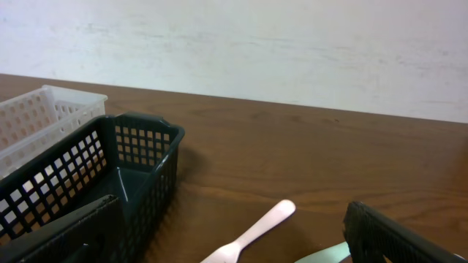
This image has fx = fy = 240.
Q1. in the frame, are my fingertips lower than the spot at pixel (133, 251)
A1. no

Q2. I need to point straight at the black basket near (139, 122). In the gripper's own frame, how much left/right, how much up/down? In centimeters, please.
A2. 12.3 centimeters left and 4.8 centimeters down

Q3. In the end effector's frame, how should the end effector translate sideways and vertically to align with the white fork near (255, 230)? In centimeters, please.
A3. 2.7 centimeters right and 15.4 centimeters down

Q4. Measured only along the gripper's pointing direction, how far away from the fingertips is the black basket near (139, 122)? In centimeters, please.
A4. ~21.5 centimeters

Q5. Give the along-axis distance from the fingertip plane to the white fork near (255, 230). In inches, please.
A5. ~5.3 inches

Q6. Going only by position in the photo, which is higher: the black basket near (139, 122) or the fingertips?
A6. the black basket near (139, 122)

